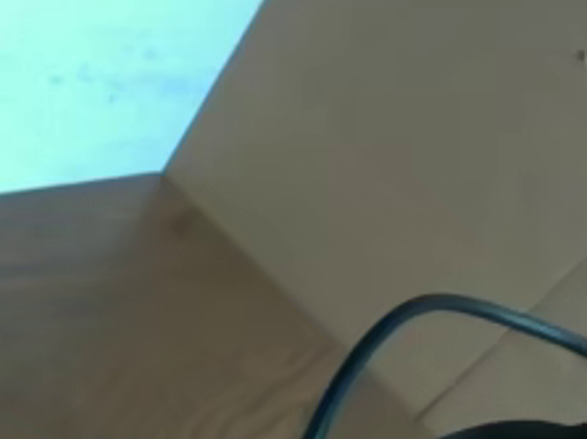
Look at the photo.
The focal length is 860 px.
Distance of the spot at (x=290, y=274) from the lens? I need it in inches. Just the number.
38.8
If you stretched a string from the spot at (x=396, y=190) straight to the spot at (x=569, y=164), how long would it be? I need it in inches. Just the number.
6.2
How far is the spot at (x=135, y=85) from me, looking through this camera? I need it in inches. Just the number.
34.0
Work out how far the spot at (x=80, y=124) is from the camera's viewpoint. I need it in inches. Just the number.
32.9
